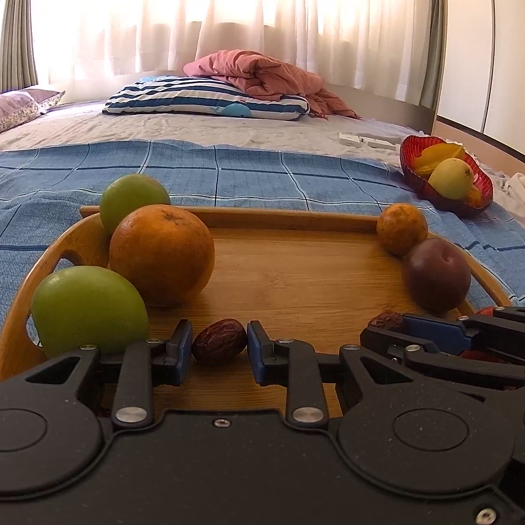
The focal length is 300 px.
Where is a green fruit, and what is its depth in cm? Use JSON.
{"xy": [80, 305], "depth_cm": 11.7}
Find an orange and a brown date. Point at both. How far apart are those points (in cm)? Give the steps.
Orange: at (161, 248), depth ~ 15.9 cm
Brown date: at (221, 341), depth ~ 14.6 cm
Gap across the image ~ 5.7 cm
Depth gap = 15.9 - 14.6 = 1.3 cm
Straight-line distance = sqrt(gap across the image**2 + depth gap**2) = sqrt(5.7**2 + 1.3**2) = 5.8 cm
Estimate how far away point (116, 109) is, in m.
0.875
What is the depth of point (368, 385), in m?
0.068
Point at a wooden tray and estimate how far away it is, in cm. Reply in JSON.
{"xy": [313, 276], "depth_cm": 22.7}
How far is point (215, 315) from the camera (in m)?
0.189
